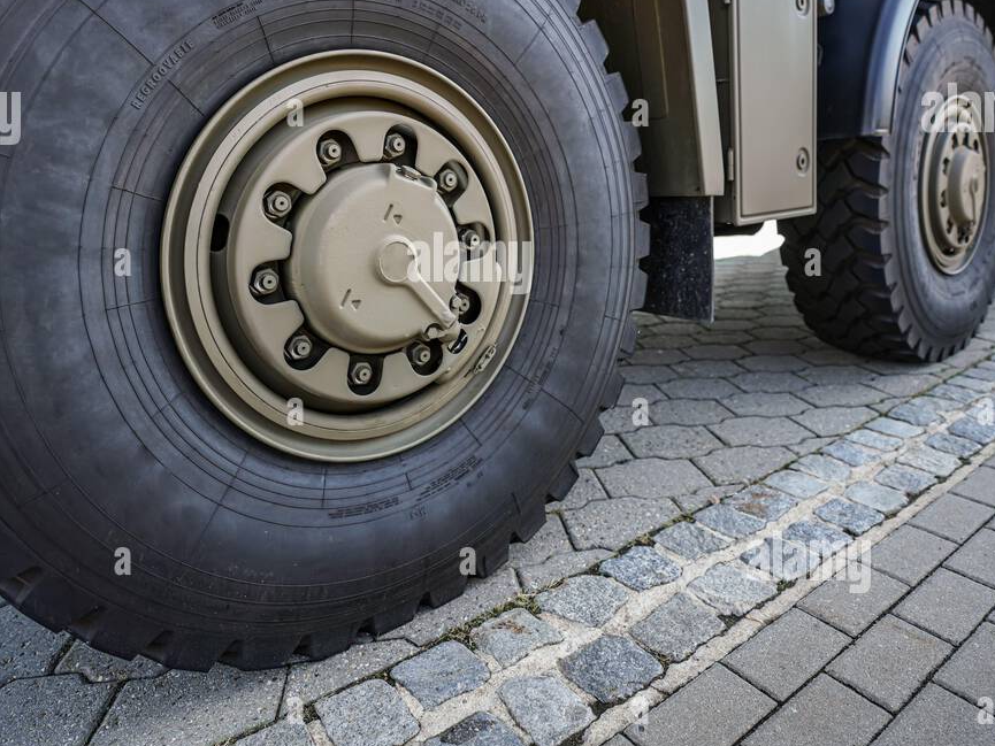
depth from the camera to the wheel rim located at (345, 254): 1.36m
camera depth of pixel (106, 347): 1.22m
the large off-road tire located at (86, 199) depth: 1.20m
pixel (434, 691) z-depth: 1.38m
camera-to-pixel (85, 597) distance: 1.22m
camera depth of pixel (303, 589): 1.36m
